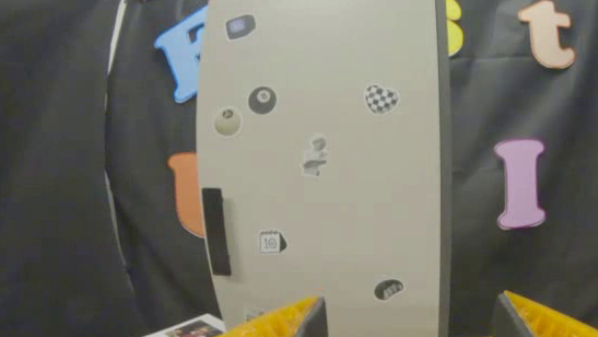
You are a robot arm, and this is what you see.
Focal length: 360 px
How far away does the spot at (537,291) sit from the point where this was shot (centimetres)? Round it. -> 93
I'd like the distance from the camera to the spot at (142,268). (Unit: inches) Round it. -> 51
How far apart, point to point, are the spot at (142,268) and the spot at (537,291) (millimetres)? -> 1458
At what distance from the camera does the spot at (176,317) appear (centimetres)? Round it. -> 126
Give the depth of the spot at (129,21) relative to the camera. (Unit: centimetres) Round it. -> 126
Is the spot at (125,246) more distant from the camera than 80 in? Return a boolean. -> false
